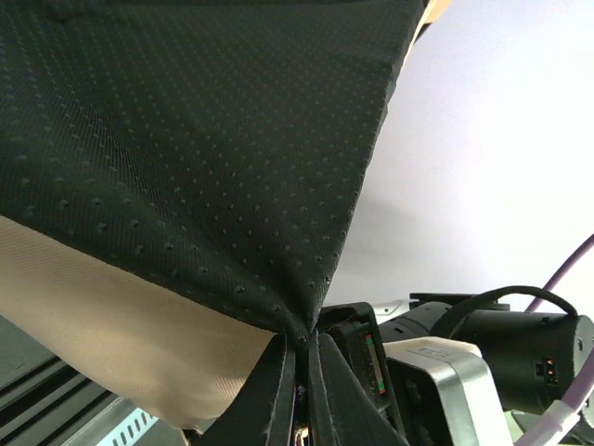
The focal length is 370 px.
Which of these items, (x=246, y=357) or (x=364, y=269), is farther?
(x=364, y=269)

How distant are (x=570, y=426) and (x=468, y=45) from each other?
0.618 m

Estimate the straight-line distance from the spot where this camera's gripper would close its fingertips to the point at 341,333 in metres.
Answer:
0.088

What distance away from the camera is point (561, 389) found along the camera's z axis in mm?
177

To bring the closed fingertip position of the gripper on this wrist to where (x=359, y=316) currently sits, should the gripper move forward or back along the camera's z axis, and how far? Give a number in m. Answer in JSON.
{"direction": "forward", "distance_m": 0.093}

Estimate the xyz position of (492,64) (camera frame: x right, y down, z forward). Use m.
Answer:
(0.322, -0.268, 0.599)

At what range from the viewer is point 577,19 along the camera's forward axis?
0.542 meters

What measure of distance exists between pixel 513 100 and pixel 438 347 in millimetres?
599

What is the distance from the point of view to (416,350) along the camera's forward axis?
6.23 inches

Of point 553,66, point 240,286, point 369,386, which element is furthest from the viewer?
point 553,66

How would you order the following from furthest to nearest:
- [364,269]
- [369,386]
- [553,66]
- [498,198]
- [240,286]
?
[364,269] > [498,198] > [553,66] > [369,386] > [240,286]

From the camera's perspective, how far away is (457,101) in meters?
0.635

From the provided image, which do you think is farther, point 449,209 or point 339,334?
point 449,209

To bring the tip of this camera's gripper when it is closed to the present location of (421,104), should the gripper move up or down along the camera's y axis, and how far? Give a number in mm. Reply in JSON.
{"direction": "up", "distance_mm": 253}

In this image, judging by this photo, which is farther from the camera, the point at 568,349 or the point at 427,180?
the point at 427,180

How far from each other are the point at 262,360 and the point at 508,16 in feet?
2.300

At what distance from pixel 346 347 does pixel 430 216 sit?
590mm

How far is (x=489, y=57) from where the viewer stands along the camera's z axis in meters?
0.597

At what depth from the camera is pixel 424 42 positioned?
0.627 meters

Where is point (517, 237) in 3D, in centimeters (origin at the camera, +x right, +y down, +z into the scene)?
(40.1, 2.1, 66.2)

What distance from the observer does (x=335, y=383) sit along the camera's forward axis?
0.221 feet

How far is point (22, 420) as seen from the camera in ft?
1.162

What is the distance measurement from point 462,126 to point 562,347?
0.542 metres

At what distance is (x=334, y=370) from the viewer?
0.072 m

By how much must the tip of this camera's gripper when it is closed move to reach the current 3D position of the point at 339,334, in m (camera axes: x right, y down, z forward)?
(0.019, 0.020, 0.083)

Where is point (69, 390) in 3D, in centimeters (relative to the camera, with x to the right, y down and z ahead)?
(-25.1, 18.0, 39.4)

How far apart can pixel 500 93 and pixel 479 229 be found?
0.241 meters
